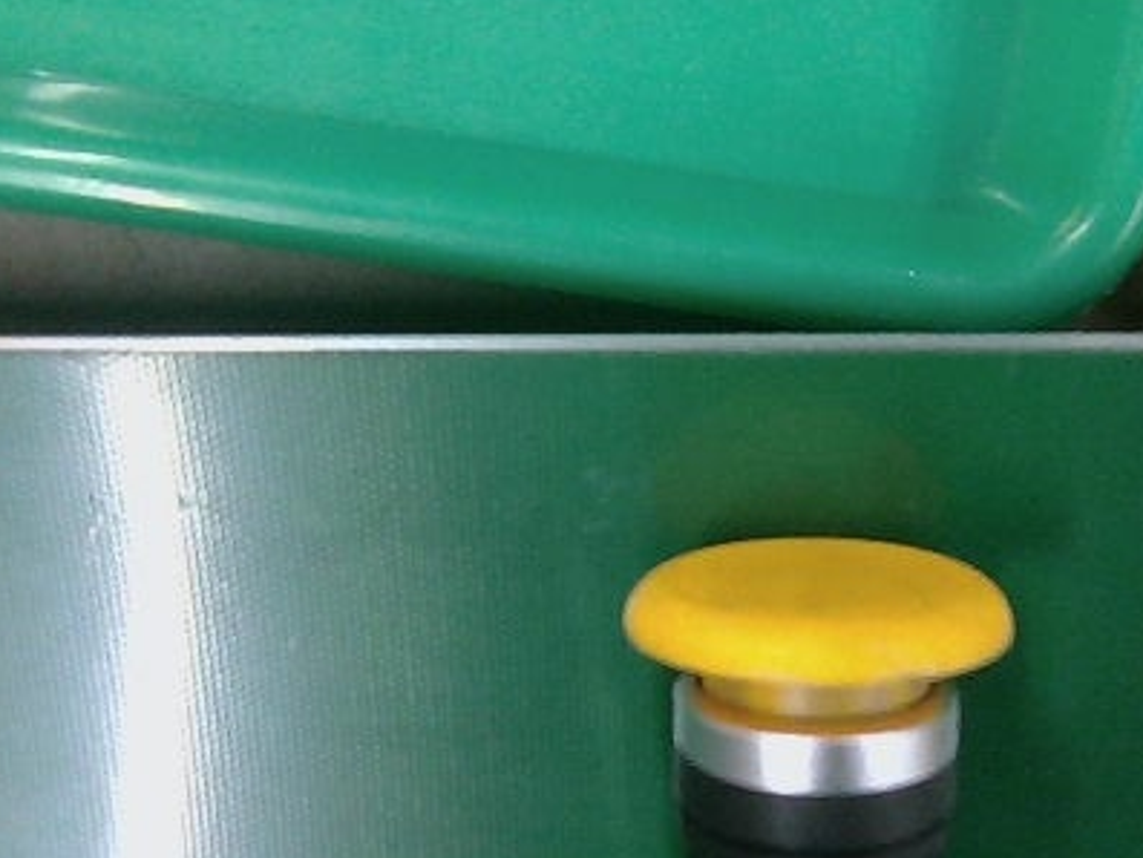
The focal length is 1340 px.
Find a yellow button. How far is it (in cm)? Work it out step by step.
Pixel: (796, 629)
Opposite edges: (626, 627), (1012, 627)
Span in the image = 1012 − 626 = 386 px
Actual span ≈ 4.0 cm
Depth = focal length × actual span / span in the image = 1340 × 4.0 / 386 = 13.9 cm
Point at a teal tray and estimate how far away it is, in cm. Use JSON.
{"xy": [807, 84], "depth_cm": 20.9}
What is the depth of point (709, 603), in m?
0.139
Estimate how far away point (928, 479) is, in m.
0.152
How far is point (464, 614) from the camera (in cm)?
15.5
